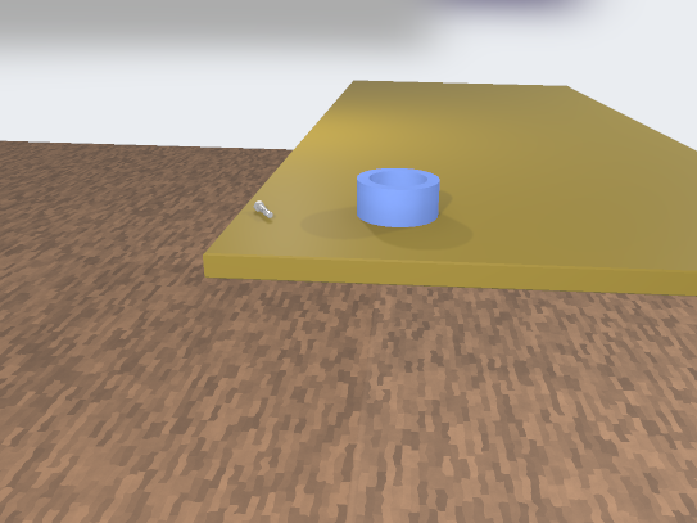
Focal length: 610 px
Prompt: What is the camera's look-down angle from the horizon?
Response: 23 degrees

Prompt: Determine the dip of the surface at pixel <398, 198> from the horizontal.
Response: 90 degrees

